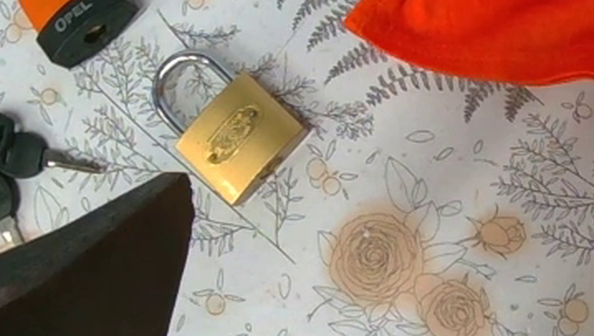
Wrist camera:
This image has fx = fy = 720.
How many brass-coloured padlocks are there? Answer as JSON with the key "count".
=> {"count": 1}
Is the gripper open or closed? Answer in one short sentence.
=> It isn't possible to tell, because too little of the gripper is in view.
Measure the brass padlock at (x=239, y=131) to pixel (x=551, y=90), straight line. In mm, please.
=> 140 millimeters
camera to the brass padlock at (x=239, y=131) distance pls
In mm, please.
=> 324 millimeters
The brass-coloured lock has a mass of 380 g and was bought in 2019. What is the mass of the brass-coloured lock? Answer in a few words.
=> 380 g
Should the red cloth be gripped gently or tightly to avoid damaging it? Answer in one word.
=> Gently
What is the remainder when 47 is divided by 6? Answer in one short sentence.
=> The remainder is 5.
